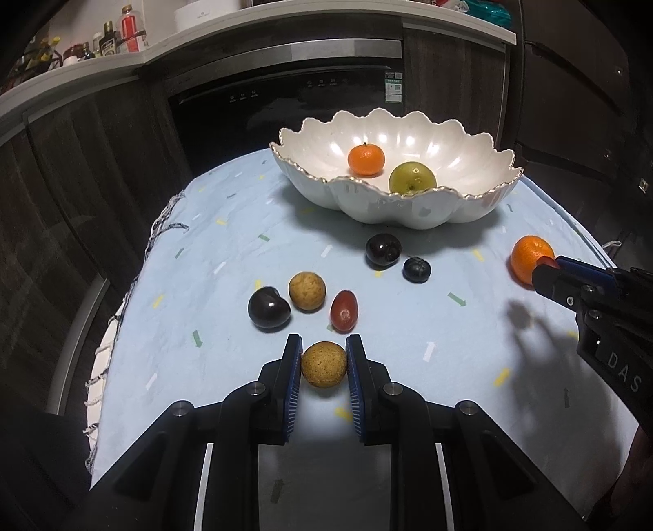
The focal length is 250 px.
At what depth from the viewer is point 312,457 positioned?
107 mm

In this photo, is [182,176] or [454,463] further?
[182,176]

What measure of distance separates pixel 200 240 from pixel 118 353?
0.144 m

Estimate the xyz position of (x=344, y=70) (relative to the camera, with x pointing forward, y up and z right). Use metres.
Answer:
(0.426, 0.478, 0.049)

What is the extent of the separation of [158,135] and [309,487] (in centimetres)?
73.7

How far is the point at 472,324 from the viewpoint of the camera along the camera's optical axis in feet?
0.490

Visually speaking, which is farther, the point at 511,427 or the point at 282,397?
the point at 511,427

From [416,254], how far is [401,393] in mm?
150

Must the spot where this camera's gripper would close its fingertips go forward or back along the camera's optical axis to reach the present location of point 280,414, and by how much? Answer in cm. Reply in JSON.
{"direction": "back", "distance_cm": 6.3}

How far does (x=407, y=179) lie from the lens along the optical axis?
0.208 metres

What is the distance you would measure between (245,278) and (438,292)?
0.152m

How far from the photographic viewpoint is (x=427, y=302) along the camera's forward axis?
168mm

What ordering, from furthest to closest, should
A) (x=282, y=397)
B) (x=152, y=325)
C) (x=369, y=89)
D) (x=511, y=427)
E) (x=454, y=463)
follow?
(x=369, y=89)
(x=152, y=325)
(x=511, y=427)
(x=282, y=397)
(x=454, y=463)

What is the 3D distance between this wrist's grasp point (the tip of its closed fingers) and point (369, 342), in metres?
0.037

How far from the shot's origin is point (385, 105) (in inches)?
19.43

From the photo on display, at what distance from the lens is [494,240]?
0.203 m

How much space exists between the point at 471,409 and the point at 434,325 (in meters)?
0.098

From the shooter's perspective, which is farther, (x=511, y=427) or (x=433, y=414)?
(x=511, y=427)

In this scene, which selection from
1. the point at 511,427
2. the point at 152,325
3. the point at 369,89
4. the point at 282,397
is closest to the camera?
the point at 282,397

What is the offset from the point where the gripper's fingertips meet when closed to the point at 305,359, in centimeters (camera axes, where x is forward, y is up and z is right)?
(-2.3, -0.1, -0.8)

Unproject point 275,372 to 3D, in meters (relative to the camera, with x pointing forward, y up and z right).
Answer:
(0.089, -0.036, -0.018)

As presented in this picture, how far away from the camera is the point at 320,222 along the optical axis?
0.241 m

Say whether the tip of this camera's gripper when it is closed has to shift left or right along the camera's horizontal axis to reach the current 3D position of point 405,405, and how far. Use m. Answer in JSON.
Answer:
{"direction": "right", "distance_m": 0.025}

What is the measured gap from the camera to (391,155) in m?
0.327

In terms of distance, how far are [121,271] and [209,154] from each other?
0.381m

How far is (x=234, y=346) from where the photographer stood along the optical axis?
0.157 metres

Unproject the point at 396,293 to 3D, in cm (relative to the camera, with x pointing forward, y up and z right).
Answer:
(17.6, -1.1, 5.3)
